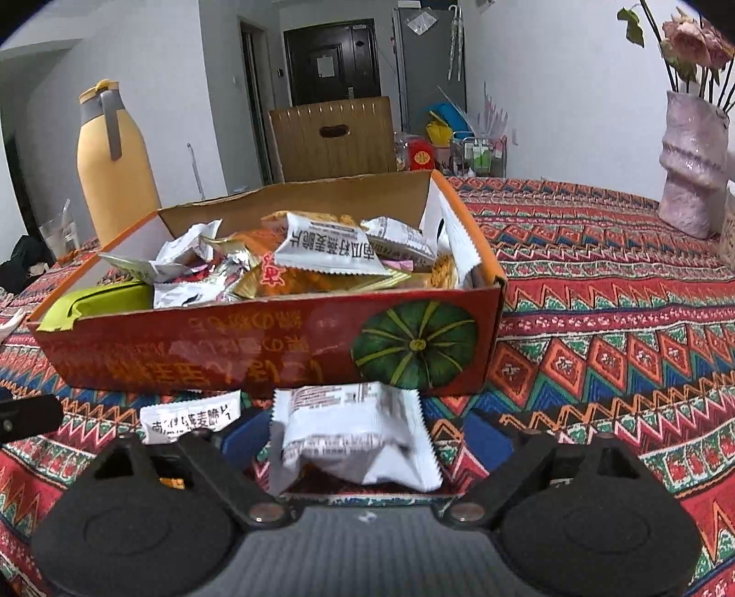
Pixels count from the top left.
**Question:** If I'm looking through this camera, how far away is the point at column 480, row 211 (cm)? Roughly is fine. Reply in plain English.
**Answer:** Estimated at 41 cm.

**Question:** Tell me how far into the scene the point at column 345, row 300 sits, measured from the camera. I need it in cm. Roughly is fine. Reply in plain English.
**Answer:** 14 cm, roughly.

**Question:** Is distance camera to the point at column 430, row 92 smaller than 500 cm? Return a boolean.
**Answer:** True

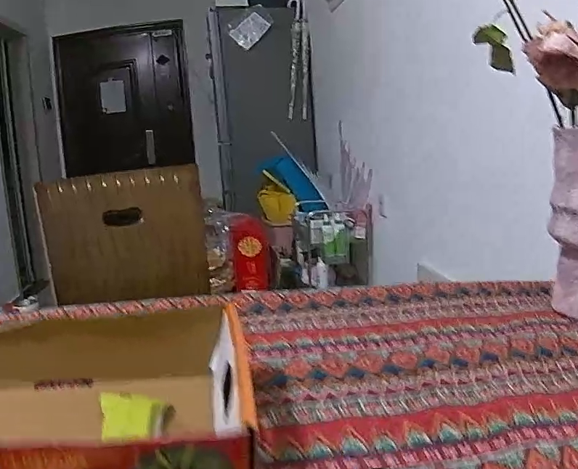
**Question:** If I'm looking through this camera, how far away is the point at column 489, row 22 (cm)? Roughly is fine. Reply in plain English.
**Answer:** Estimated at 110 cm.

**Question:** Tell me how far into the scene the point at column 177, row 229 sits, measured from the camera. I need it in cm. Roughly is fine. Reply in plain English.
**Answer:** 127 cm, roughly.

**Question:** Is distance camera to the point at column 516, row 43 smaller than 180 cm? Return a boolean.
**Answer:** True

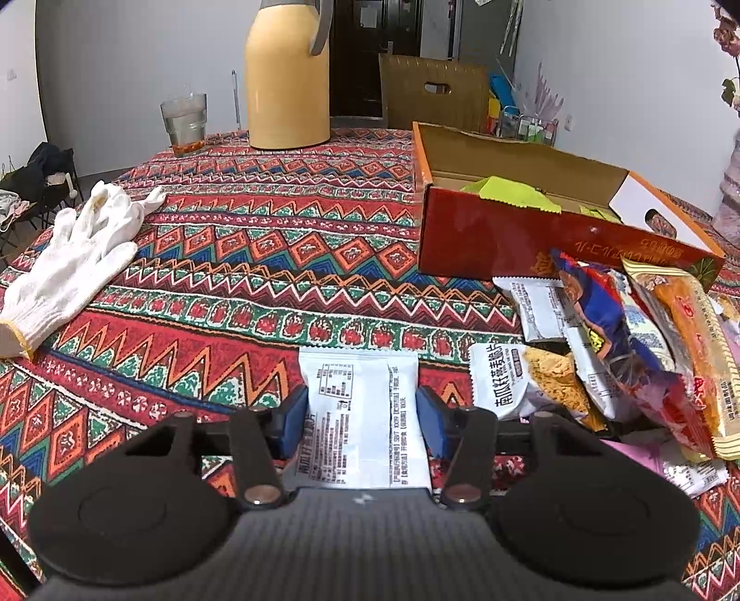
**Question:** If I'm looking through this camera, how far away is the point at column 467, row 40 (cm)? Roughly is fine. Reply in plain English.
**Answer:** Estimated at 213 cm.

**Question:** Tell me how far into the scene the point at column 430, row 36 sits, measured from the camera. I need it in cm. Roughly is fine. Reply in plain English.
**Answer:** 341 cm, roughly.

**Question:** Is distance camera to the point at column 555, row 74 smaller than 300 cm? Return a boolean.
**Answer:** True

